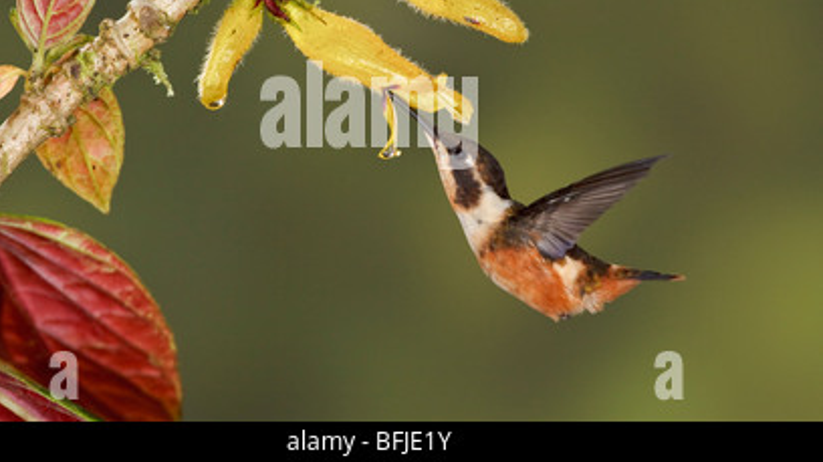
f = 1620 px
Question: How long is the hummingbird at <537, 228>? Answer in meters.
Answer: 0.072m

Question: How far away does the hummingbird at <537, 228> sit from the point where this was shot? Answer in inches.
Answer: 13.4in

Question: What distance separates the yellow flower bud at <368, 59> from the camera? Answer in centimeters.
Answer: 31.4cm

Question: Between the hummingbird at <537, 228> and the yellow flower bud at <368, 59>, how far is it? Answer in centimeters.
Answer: 5.6cm

